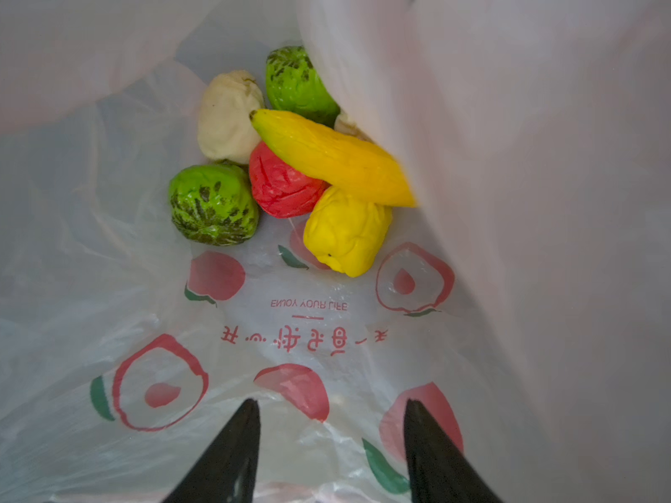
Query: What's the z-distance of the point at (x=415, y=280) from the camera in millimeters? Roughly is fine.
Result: 244 millimeters
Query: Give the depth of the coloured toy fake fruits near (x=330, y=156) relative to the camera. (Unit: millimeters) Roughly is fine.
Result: 172 millimeters
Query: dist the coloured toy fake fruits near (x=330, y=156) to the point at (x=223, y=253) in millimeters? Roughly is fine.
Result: 158 millimeters
